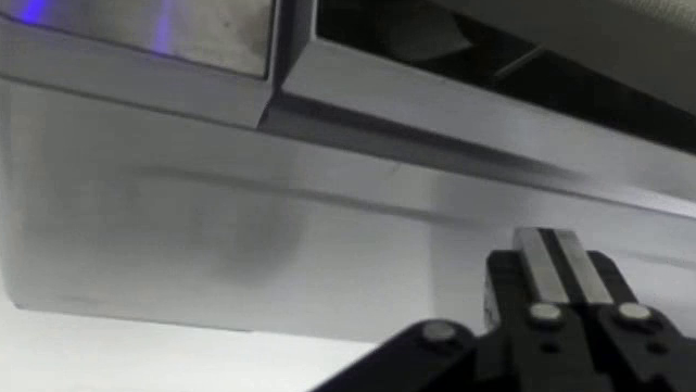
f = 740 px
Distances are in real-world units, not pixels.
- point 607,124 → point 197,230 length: 6.5 in.
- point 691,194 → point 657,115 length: 1.6 in.
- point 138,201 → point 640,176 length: 7.0 in.
